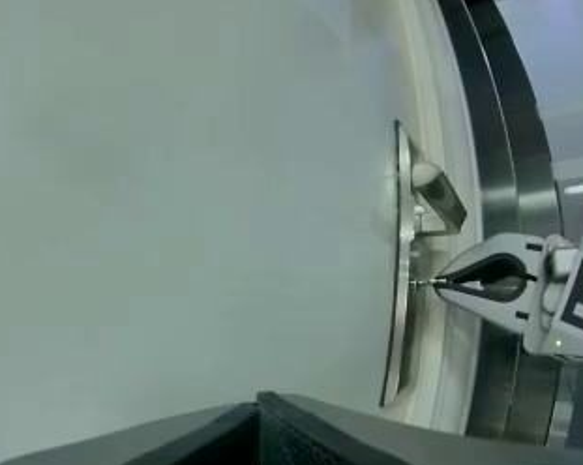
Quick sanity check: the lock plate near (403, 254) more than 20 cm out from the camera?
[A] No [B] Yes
[B]
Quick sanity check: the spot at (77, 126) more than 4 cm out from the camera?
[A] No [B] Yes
[B]
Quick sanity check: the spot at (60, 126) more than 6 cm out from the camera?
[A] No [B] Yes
[B]
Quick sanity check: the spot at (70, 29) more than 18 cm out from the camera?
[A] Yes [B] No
[B]
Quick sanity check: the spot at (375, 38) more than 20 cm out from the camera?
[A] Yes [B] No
[A]
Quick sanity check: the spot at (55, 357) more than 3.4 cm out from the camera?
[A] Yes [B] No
[A]
